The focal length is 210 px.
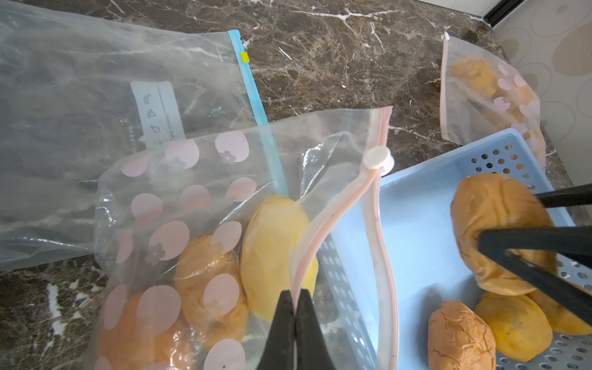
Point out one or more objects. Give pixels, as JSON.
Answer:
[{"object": "yellowish potato", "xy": [272, 243]}, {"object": "pink-dotted zipper bag", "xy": [179, 199]}]

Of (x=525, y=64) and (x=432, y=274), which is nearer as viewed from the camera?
(x=432, y=274)

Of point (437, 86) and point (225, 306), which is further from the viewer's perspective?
point (437, 86)

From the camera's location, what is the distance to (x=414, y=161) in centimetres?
33.5

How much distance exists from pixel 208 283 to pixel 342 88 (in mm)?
314

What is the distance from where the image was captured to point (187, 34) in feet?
0.90

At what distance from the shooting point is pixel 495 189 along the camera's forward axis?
15.4 cm

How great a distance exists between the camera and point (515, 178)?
304 mm

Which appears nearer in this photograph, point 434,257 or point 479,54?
point 434,257

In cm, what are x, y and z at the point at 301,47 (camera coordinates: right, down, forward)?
(1.2, -20.6, 33.3)

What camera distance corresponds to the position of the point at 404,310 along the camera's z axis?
0.26m

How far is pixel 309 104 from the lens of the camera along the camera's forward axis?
0.30 m

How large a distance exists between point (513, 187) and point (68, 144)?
387 millimetres

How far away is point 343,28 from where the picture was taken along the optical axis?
1.237ft

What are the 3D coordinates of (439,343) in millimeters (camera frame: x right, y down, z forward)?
(161, 164, 228)

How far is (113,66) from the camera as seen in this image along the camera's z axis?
234 mm

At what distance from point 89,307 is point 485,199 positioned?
0.33 m

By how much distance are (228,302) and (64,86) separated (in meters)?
0.27
